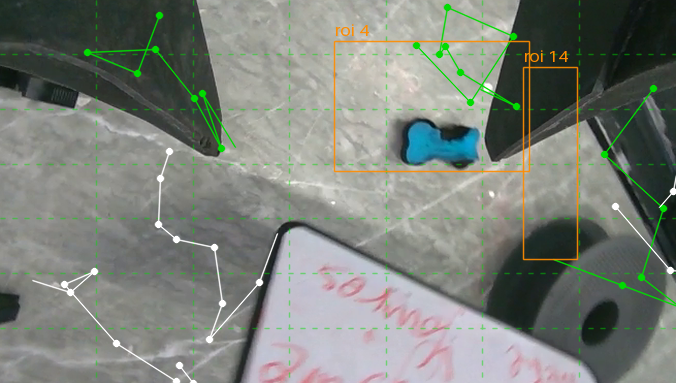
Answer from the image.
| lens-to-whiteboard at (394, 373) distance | 26.1 cm |
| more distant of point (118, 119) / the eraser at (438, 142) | the eraser at (438, 142) |
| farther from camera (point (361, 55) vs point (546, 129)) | point (361, 55) |
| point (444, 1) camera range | 38.1 cm |
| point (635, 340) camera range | 50.0 cm |
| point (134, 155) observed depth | 32.2 cm |
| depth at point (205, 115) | 12.8 cm |
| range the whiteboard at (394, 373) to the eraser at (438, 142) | 20.2 cm |
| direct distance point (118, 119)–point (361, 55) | 19.1 cm |
